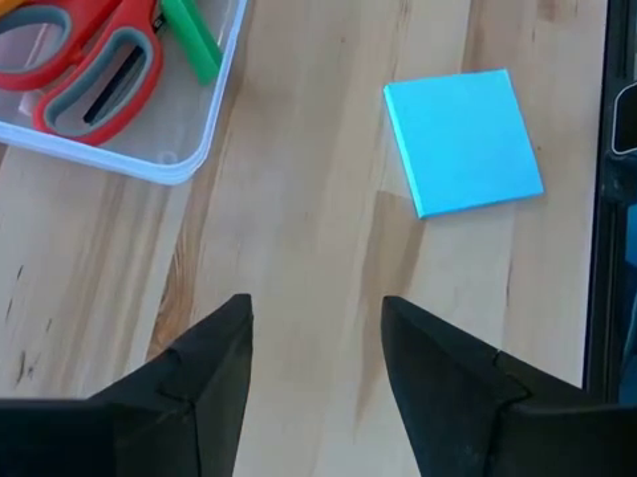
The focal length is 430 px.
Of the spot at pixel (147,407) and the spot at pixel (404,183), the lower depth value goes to the spot at pixel (147,407).
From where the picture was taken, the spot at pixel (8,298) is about 7 in away.
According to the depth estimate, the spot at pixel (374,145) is 9 in from the camera.
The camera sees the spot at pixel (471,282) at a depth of 9 in.
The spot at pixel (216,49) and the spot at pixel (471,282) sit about 7 in from each other.
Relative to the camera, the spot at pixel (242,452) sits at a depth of 7 in.
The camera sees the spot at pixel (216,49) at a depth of 8 in.
